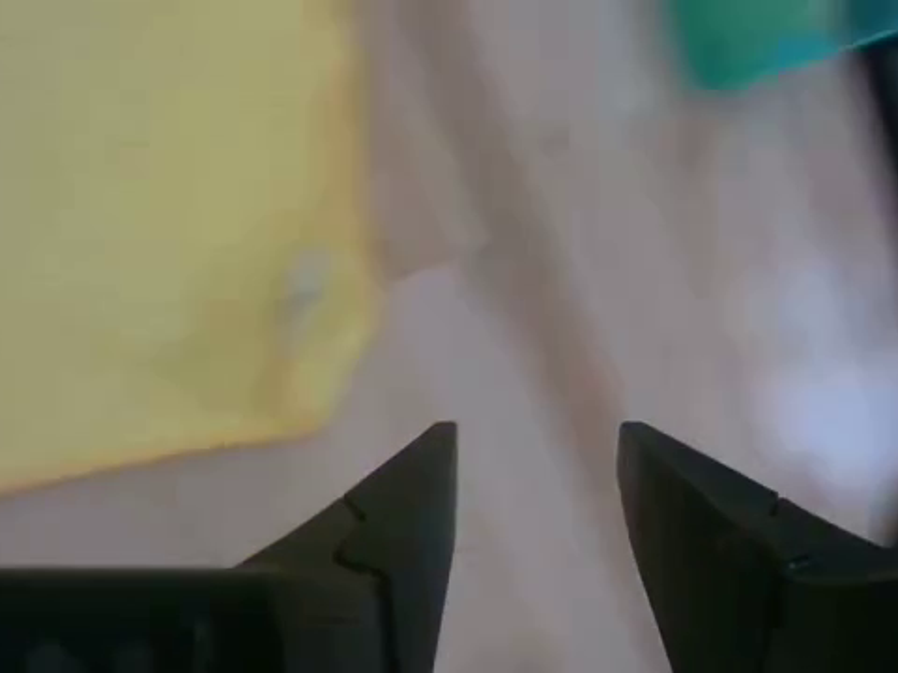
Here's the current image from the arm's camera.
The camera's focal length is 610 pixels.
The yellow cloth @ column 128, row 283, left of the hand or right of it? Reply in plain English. Relative to my fingers, the yellow cloth is on my left.
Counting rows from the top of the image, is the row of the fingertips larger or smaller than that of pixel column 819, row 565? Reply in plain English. The row number is smaller for the fingertips.
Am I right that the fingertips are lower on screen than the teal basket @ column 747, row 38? Yes.
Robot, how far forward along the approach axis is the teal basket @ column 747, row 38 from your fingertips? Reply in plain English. The forward distance from the fingertips along the tool axis to the teal basket is 22.4 centimetres.
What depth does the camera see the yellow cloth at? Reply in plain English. From where the picture was taken, the yellow cloth is about 17.4 centimetres away.
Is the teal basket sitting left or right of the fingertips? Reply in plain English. Relative to the gripper, the teal basket is on the right.
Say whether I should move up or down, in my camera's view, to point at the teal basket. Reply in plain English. The gripper, to aim squarely at the teal basket, must move in the image up.
